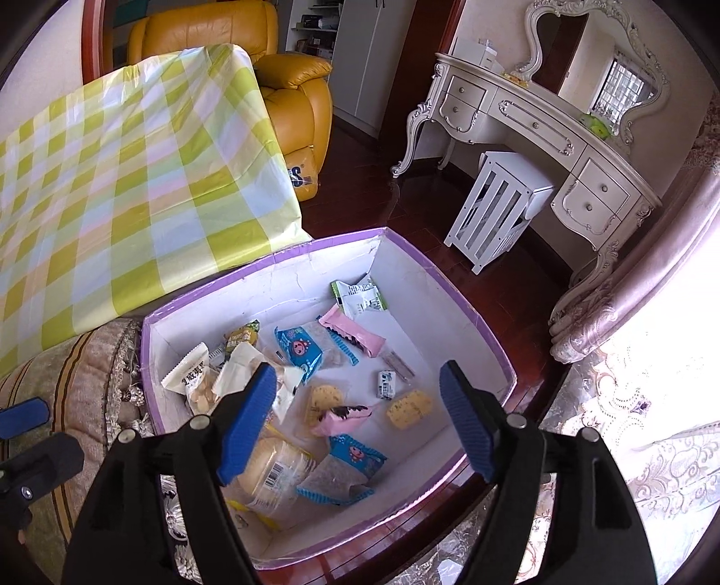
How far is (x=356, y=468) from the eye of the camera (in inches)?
9.40

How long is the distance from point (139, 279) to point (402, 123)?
162.1 cm

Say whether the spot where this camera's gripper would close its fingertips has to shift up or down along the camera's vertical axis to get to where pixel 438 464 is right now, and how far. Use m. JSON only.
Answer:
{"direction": "down", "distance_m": 0.115}

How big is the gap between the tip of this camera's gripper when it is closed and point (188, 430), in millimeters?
84

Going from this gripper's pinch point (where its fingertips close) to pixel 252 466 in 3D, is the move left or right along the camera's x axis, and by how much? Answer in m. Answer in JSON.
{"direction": "left", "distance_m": 0.098}

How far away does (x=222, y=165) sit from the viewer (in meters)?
0.298

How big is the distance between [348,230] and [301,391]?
971 mm

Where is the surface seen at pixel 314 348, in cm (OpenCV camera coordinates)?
(-4.9, 5.7, 30.1)

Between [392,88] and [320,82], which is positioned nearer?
[320,82]

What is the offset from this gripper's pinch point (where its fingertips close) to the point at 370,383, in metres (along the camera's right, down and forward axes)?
(0.013, 0.070, 0.202)

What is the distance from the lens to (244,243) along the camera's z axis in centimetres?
24.8

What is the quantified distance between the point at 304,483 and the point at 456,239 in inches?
45.88

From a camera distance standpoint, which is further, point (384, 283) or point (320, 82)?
point (320, 82)

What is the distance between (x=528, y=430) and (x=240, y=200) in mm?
320

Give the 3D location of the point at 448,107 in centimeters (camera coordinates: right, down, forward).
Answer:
(42.7, -89.8, 104.6)

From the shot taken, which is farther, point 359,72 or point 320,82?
point 359,72

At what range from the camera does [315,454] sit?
0.258 metres

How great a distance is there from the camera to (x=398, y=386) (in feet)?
1.091

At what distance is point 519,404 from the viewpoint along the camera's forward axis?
0.860 m

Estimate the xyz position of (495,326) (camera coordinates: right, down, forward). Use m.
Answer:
(0.560, 0.124, 1.036)

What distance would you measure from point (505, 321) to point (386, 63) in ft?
5.703

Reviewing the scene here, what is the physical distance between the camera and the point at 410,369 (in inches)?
13.61

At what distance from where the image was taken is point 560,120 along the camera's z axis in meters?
0.690

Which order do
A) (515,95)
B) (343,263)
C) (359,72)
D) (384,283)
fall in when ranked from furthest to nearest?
1. (359,72)
2. (515,95)
3. (384,283)
4. (343,263)

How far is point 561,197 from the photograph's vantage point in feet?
2.742

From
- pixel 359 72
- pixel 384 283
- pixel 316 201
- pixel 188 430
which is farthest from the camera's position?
pixel 359 72

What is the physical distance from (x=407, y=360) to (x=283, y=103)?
3.372ft
